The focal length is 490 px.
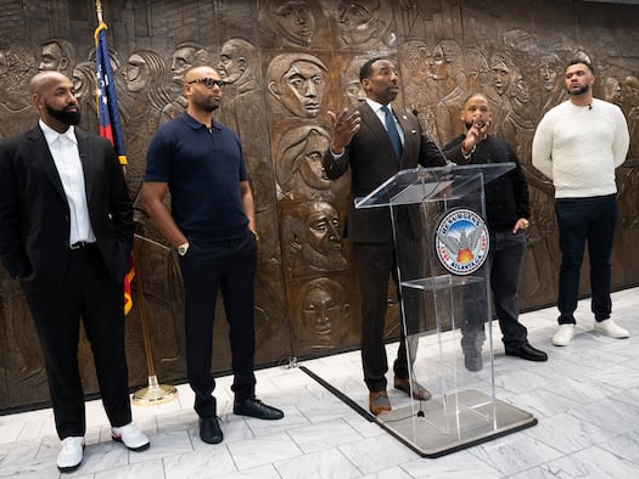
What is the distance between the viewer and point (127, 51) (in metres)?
3.15

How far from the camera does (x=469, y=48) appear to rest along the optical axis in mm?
4143

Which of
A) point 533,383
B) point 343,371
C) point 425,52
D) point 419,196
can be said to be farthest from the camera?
point 425,52

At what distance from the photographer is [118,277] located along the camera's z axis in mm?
2351

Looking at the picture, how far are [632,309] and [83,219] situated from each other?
4.29 meters

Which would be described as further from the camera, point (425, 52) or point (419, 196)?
point (425, 52)

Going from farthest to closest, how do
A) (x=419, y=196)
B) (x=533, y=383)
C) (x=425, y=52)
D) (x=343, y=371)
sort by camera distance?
(x=425, y=52)
(x=343, y=371)
(x=533, y=383)
(x=419, y=196)

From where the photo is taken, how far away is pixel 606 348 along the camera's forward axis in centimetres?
336

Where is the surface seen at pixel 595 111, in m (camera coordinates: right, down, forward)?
(1.96, -0.91, 3.55)

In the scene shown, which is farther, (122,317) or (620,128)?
(620,128)

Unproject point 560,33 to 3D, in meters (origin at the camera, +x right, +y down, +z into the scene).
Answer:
(2.20, -1.88, 4.54)

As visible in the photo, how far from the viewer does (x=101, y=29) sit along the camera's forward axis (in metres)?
2.89

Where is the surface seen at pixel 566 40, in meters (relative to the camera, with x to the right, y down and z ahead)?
(2.27, -1.83, 4.57)

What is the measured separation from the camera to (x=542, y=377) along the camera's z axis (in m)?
2.94

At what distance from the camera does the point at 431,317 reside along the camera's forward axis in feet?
7.28

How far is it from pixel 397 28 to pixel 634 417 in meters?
3.04

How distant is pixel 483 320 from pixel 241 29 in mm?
2511

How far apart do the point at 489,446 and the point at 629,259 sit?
144 inches

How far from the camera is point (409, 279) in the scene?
2302mm

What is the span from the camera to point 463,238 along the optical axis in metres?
2.15

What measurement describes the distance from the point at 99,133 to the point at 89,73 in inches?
14.9

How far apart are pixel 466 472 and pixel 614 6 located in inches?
189
